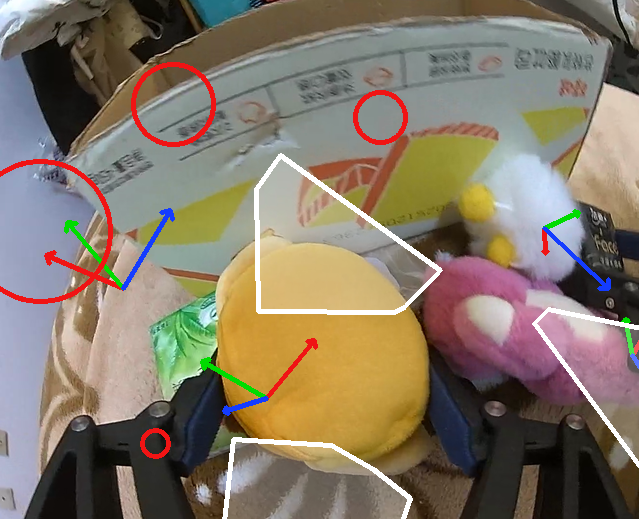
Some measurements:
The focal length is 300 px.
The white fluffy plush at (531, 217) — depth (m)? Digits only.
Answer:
0.094
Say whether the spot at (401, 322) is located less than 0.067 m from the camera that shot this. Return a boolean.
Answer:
False
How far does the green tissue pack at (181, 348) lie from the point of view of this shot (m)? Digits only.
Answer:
0.125
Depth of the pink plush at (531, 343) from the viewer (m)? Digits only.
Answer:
0.076
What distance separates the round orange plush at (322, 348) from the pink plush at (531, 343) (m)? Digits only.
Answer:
0.068
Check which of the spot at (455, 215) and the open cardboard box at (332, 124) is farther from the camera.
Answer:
spot at (455, 215)
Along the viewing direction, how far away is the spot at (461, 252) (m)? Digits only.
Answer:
0.150
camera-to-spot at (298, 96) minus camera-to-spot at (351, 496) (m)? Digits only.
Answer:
-0.030
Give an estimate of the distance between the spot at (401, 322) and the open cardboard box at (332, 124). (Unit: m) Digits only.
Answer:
0.070
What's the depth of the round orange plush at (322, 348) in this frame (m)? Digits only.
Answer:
0.089
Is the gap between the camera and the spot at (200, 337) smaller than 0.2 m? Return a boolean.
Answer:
True
